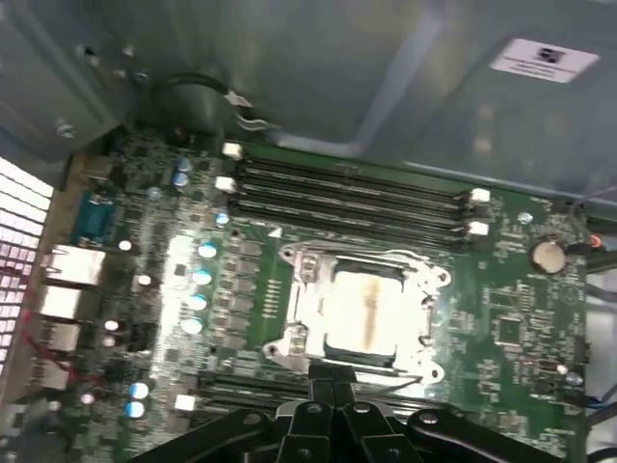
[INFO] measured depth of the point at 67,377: 190 millimetres
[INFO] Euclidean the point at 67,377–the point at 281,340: 110 millimetres
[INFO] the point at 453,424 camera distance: 108 millimetres
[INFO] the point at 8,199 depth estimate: 154 millimetres
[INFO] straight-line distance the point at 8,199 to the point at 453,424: 184 millimetres
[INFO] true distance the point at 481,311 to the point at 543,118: 117 millimetres
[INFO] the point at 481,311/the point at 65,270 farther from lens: the point at 481,311
